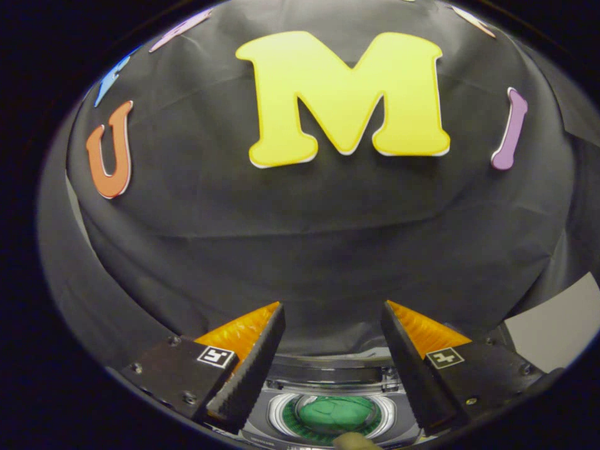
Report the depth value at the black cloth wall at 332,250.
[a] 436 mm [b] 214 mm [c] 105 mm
[a]

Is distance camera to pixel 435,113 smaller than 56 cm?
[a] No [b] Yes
[b]

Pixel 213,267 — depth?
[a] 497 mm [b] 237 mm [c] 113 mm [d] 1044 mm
[a]

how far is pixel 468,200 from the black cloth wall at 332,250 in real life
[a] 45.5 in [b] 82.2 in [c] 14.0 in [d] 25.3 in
[c]

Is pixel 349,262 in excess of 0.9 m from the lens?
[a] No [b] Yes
[a]

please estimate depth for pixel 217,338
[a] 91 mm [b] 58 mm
[a]

